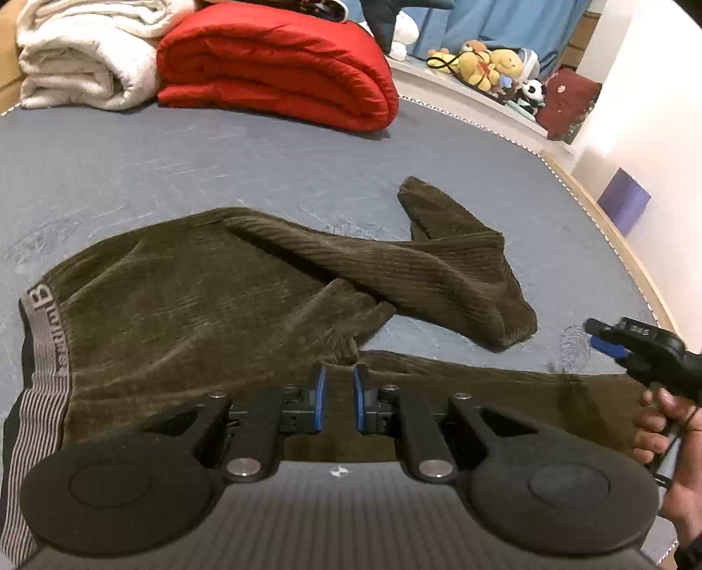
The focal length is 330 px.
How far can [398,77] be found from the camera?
3.602 ft

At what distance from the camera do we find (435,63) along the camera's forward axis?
127.6cm

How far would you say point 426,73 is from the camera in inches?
42.52

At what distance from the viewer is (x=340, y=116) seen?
2.341 feet

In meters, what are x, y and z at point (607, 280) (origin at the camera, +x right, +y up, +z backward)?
(0.708, 0.046, -0.677)

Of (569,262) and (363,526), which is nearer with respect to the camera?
(363,526)

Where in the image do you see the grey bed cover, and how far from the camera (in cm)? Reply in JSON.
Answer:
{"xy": [176, 167], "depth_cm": 49.1}

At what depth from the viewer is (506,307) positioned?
436 mm

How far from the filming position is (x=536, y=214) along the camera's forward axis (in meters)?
0.77

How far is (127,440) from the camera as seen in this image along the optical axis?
0.06m

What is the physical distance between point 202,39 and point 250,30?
0.11 metres

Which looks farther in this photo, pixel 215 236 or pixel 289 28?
pixel 289 28

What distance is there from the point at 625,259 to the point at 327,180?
3.292 feet

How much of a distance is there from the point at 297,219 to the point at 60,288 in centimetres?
33.8

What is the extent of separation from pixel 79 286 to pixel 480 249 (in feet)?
1.71

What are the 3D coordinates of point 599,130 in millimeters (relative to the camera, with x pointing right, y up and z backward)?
(1274, 831, -1113)

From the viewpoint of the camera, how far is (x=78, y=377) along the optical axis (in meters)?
0.22

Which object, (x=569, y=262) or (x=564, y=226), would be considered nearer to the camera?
(x=569, y=262)
